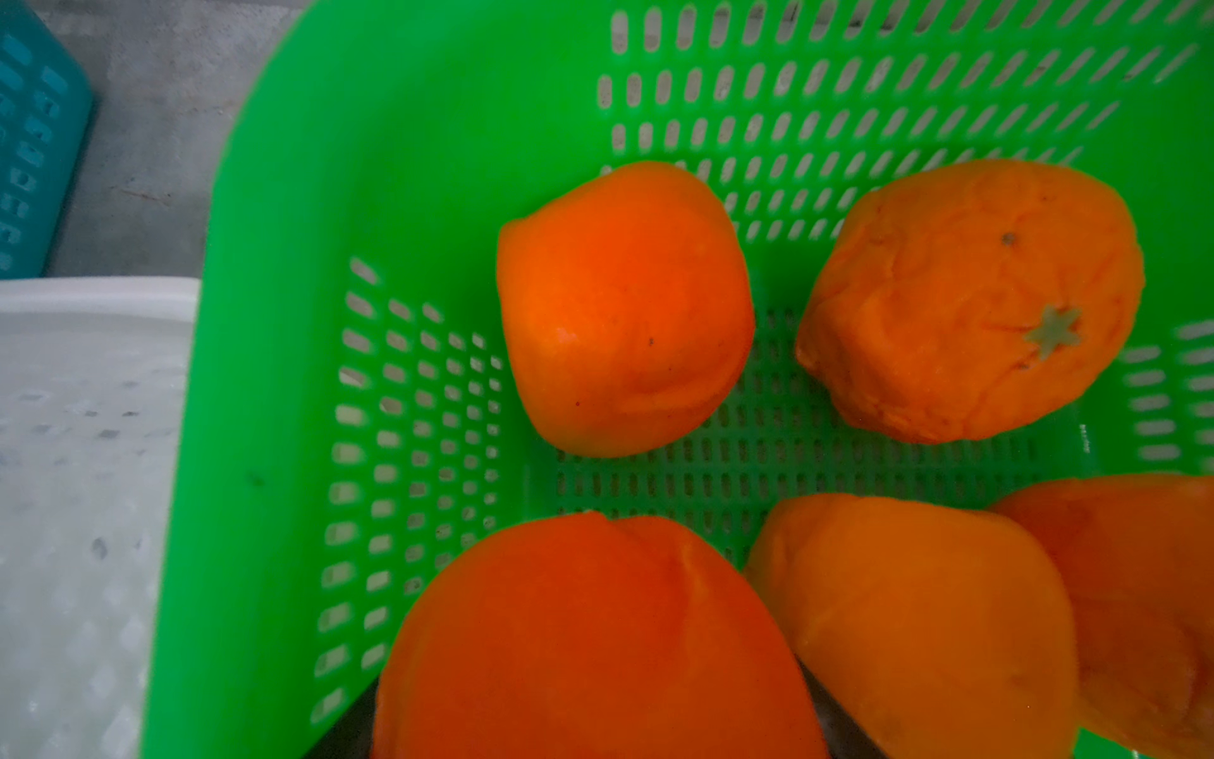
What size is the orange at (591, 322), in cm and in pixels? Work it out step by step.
Actual size ≈ 6.2 cm
Edges: (508, 351), (746, 271)
Size in pixels = √((746 - 508)² + (351 - 271)²) = 251 px
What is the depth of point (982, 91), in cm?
10.5
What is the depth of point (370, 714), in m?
0.069
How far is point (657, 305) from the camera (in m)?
0.099
